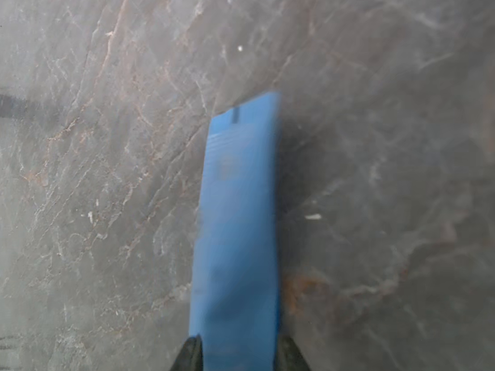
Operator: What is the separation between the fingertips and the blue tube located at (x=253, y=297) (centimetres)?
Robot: Something like 1.6 centimetres.
